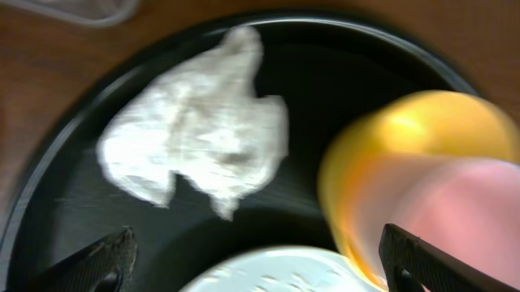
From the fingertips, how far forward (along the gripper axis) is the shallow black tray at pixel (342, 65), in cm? Looks like 11.4 centimeters.
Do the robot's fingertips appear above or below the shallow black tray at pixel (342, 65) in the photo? In the photo, the robot's fingertips are below the shallow black tray at pixel (342, 65).
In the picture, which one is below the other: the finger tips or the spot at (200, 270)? In the picture, the spot at (200, 270) is below the finger tips.
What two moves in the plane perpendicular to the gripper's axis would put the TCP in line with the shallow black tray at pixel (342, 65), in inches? The gripper should go 2.2 inches to the right and 1.7 inches up.
